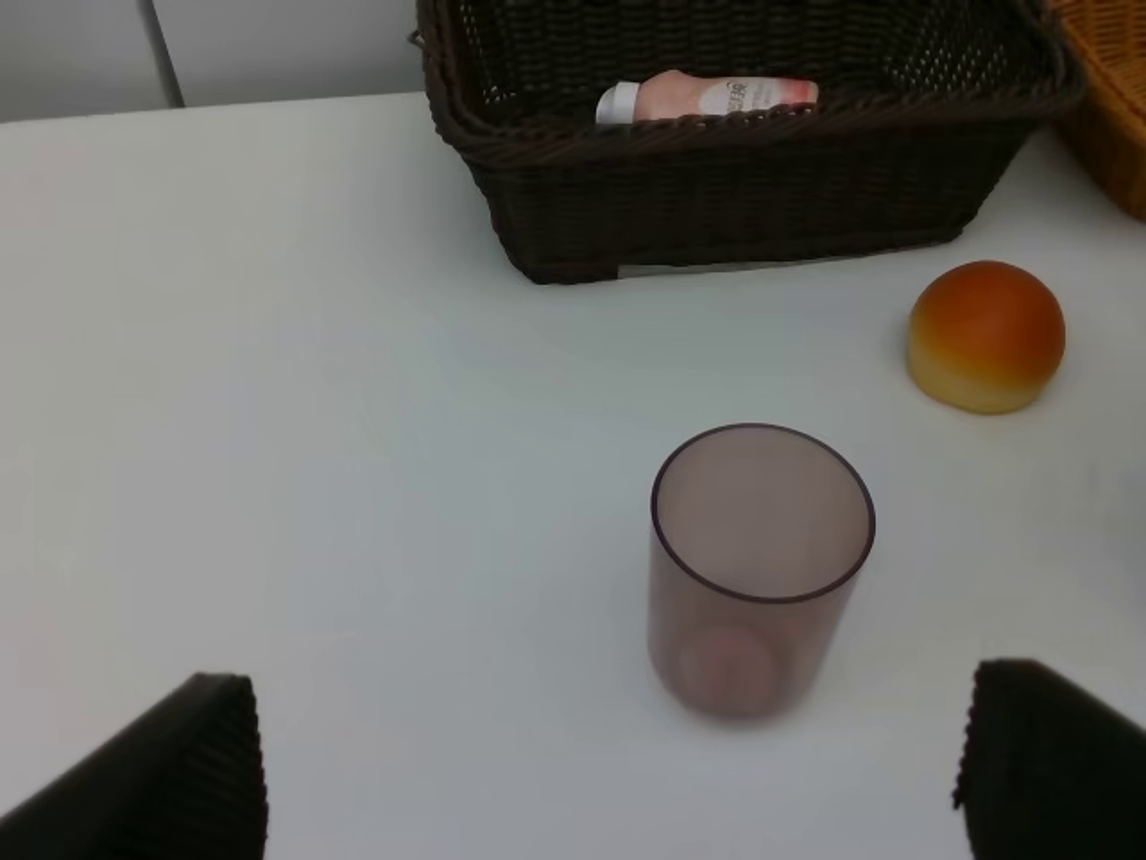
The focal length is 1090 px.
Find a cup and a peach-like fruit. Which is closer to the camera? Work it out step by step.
Cup: at (761, 565), depth ~ 39.4 cm
Peach-like fruit: at (983, 335), depth ~ 45.8 cm
Depths: 39.4 < 45.8
Answer: cup
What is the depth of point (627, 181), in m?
0.48
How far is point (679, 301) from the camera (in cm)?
53.1
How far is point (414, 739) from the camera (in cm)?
38.7
